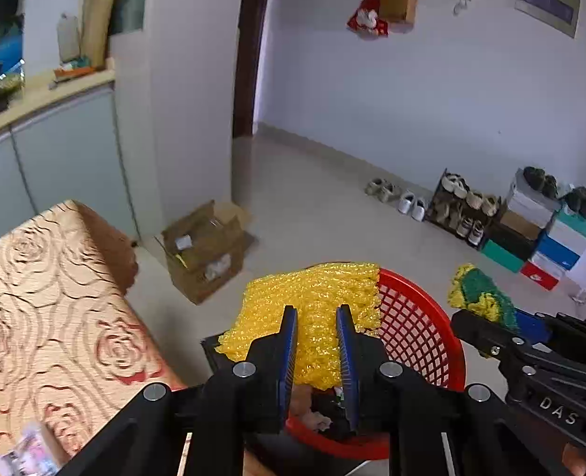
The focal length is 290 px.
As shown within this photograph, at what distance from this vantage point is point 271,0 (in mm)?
1605

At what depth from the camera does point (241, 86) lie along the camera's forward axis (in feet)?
6.409

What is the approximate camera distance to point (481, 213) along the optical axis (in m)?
1.364

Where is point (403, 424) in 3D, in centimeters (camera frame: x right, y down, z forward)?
(2.4, 4.2, 5.2)

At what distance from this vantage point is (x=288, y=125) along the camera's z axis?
7.077ft

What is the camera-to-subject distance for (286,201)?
1.586m

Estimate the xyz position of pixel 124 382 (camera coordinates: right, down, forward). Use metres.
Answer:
(-0.133, 0.111, 0.177)

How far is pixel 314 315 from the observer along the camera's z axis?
12.3 centimetres

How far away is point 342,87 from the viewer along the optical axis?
5.696ft

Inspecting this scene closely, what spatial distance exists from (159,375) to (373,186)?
66.85 inches

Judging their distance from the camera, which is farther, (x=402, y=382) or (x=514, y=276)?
(x=514, y=276)

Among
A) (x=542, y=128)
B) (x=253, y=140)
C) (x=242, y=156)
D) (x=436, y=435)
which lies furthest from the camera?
(x=253, y=140)

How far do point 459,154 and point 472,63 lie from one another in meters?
0.570

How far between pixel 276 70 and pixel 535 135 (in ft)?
6.024

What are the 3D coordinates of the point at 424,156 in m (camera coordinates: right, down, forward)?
(0.819, -0.520, 1.641)

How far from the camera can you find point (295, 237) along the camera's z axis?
4.499 feet

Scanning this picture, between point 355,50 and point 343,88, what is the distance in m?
0.288

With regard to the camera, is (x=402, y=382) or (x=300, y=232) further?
(x=300, y=232)

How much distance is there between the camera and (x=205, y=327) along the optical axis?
95.3cm

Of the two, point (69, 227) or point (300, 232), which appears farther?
point (300, 232)

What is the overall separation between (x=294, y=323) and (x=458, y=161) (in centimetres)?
179.7

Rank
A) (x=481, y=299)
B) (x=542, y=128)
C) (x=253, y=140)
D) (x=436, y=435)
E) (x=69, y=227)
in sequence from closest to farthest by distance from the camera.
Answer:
(x=436, y=435) < (x=481, y=299) < (x=69, y=227) < (x=542, y=128) < (x=253, y=140)

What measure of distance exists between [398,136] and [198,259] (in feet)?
4.712
